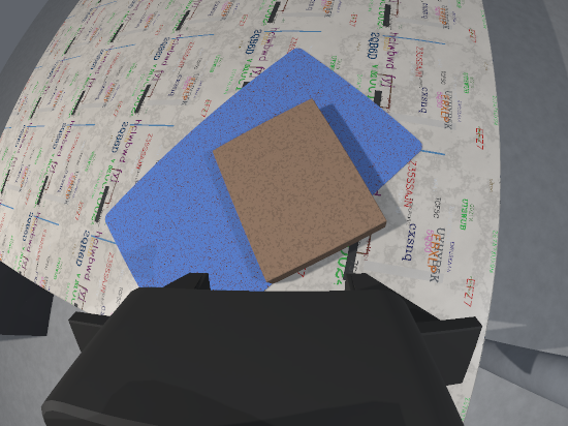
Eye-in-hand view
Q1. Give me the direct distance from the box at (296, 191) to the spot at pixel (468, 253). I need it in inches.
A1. 8.9 inches or so.

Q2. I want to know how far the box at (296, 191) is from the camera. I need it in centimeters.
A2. 39.7 centimeters, roughly.

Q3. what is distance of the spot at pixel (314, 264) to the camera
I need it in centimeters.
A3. The spot at pixel (314, 264) sits about 40.1 centimeters away.

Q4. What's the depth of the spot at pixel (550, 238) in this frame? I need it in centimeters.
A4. Roughly 110.8 centimeters from the viewpoint.

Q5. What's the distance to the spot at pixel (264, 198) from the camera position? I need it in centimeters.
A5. About 40.5 centimeters from the camera.

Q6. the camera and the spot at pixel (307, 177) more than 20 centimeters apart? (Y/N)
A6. Y.

